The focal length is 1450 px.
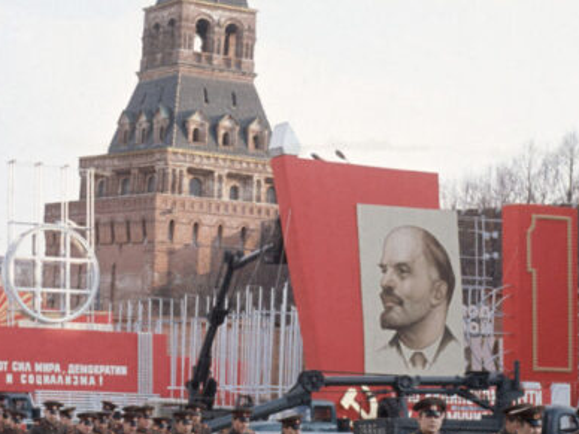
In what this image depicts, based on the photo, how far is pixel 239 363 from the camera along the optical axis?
121ft

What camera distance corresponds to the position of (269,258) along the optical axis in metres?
31.8

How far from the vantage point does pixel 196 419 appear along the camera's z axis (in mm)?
17830

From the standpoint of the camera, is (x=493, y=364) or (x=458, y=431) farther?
(x=493, y=364)

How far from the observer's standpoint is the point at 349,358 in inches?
1142

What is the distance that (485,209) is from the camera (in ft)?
210

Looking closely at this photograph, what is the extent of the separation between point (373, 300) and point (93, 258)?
11.1m

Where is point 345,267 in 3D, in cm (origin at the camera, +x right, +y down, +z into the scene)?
(112, 102, 2918)

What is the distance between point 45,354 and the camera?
1216 inches

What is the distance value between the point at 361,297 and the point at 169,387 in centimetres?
980

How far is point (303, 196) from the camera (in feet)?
95.0

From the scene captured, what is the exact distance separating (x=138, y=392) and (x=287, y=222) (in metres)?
5.88

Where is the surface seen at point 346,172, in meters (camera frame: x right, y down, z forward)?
(1.16, -0.91, 29.69)

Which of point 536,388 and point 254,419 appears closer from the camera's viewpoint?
point 254,419

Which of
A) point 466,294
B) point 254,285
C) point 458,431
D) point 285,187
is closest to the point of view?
point 458,431

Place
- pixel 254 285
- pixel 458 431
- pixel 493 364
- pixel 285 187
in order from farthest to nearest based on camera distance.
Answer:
pixel 254 285 > pixel 493 364 > pixel 285 187 > pixel 458 431

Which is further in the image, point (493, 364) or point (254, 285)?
point (254, 285)

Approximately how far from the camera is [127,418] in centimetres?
1652

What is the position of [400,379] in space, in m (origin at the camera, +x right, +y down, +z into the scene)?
(1.81, 2.65, 23.84)

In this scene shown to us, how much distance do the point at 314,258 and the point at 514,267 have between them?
238 inches

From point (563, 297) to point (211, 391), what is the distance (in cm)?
927

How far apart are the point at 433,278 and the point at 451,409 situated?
2810 mm

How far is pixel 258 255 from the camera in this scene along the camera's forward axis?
29.3 metres
